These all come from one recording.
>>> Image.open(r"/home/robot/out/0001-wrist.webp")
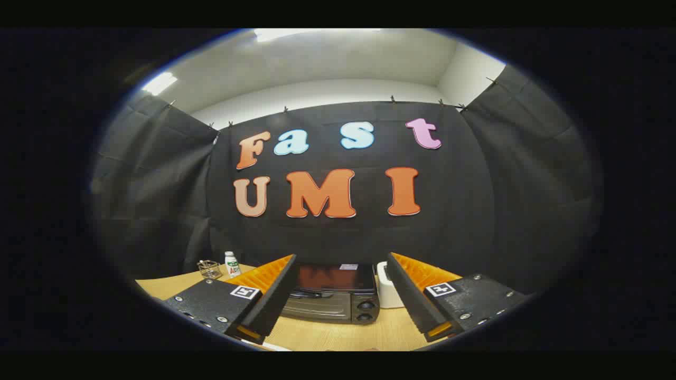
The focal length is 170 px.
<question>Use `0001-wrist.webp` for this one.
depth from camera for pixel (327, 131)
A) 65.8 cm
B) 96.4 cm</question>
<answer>B) 96.4 cm</answer>
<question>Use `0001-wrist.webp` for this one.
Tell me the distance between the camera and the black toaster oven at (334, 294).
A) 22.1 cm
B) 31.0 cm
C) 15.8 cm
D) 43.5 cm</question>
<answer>B) 31.0 cm</answer>
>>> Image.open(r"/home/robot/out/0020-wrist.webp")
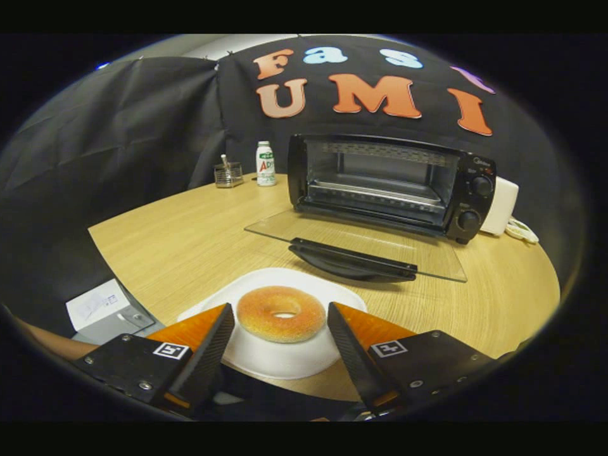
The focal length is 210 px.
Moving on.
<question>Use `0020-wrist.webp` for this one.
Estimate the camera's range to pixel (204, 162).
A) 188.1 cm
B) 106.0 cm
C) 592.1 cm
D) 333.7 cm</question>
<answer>B) 106.0 cm</answer>
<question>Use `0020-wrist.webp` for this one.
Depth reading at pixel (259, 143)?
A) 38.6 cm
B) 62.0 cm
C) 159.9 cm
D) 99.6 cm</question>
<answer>B) 62.0 cm</answer>
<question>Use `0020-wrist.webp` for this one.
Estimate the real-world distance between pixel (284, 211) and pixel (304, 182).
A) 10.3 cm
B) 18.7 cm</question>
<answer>A) 10.3 cm</answer>
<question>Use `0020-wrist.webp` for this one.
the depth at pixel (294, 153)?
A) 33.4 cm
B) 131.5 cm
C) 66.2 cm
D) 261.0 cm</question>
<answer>A) 33.4 cm</answer>
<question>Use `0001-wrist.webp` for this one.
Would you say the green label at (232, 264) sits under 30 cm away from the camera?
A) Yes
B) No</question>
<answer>B) No</answer>
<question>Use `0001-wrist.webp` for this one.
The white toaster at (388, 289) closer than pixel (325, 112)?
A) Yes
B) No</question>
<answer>A) Yes</answer>
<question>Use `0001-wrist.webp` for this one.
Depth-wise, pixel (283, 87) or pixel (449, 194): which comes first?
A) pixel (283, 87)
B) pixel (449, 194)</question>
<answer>B) pixel (449, 194)</answer>
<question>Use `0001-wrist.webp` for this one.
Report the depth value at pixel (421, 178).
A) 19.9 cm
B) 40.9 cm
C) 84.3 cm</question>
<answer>C) 84.3 cm</answer>
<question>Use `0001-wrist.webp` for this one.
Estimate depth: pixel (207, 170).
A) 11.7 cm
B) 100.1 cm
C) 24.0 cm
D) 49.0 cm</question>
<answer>B) 100.1 cm</answer>
